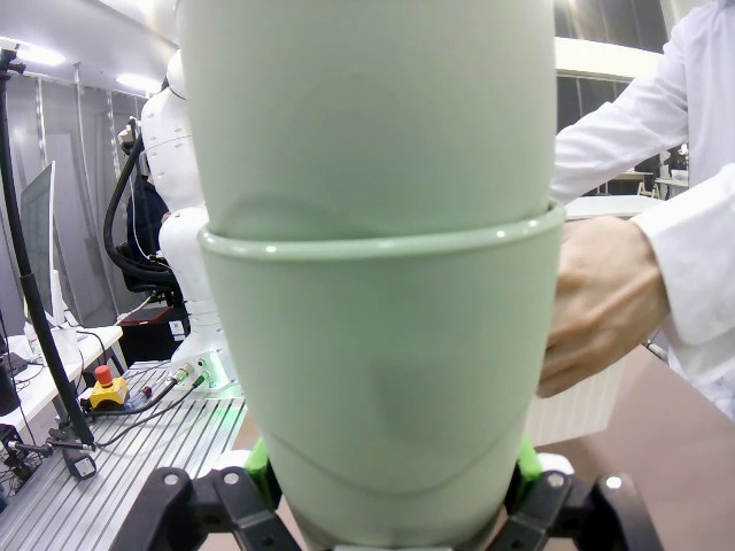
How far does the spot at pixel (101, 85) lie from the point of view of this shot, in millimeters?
The spot at pixel (101, 85) sits about 3502 mm away.
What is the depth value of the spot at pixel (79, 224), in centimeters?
The depth is 336.3 cm.
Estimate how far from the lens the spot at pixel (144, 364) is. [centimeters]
Maybe 100.9 cm.
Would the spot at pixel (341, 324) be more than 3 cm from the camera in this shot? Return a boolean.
True
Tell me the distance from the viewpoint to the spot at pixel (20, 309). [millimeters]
It's about 2383 mm away.
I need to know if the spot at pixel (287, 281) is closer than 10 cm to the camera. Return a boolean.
True
